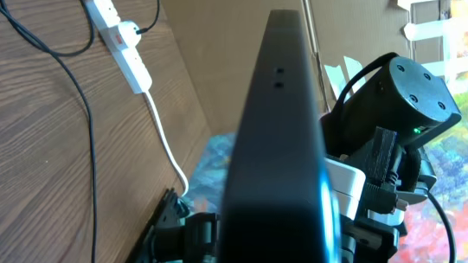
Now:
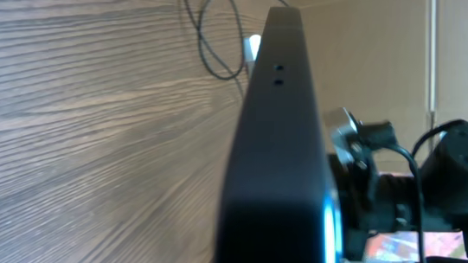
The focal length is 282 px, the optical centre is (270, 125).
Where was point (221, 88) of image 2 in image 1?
[67, 68]
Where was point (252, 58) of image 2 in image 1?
[103, 25]
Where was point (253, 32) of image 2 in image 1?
out of view
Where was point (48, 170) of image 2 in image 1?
out of view
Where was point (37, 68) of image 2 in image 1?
out of view
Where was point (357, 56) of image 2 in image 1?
[234, 8]
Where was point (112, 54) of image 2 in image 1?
out of view
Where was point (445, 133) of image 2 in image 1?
moved
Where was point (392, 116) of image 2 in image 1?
hidden
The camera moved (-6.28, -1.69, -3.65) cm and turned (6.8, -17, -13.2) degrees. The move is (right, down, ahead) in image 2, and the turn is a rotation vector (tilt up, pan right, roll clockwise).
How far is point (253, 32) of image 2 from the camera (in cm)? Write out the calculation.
Match in image 1: out of view, so can't triangulate
Depth by eye: about 72.5 cm
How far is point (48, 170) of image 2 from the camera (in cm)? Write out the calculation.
Match in image 1: out of view, so can't triangulate
Depth by eye: about 29.2 cm
